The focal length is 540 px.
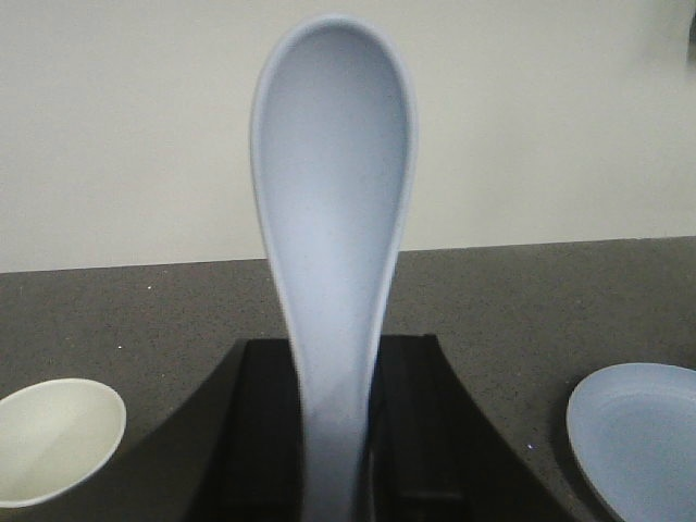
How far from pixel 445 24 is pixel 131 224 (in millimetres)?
451

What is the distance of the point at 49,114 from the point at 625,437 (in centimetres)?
66.0

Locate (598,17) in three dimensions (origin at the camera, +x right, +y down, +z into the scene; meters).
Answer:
(0.316, -0.267, 0.652)

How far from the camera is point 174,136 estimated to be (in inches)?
24.90

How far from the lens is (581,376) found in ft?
1.819

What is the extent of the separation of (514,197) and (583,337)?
22.5 cm

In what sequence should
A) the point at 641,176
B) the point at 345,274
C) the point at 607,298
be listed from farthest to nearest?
1. the point at 641,176
2. the point at 607,298
3. the point at 345,274

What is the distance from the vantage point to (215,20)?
581 mm

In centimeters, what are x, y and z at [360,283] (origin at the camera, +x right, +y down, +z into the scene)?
(0.5, 0.9, 10.4)

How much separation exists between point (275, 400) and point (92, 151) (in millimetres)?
613

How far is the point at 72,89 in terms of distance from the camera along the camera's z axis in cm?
58.9

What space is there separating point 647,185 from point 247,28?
23.56 inches

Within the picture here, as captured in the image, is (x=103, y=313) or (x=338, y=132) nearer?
(x=338, y=132)

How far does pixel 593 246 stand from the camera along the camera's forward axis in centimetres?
80.0

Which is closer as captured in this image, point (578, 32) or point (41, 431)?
point (41, 431)

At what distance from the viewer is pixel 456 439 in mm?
80

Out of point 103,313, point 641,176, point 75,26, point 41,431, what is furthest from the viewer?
point 641,176

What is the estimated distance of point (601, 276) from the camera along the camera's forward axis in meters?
0.729

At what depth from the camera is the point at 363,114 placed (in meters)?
0.114

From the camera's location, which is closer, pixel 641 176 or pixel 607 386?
pixel 607 386

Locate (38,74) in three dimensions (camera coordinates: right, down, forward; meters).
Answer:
(-0.317, -0.176, 0.576)

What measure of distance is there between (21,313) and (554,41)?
699 mm

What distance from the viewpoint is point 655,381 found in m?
0.519
